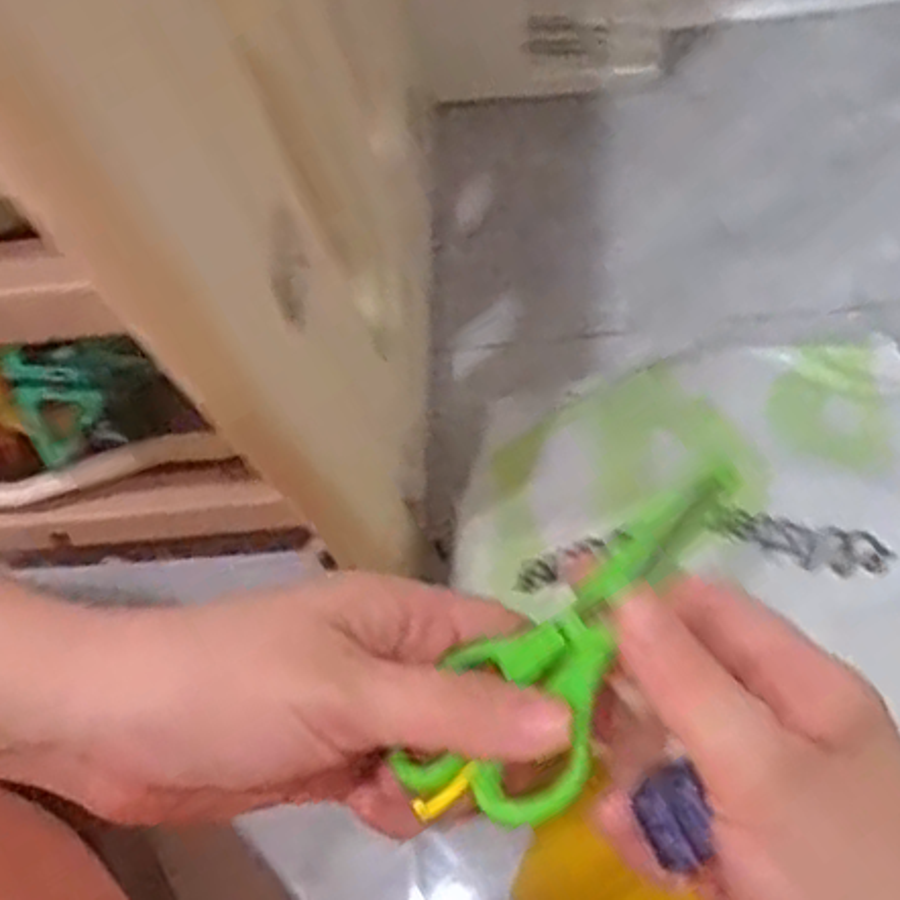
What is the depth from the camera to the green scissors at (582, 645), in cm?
31.6
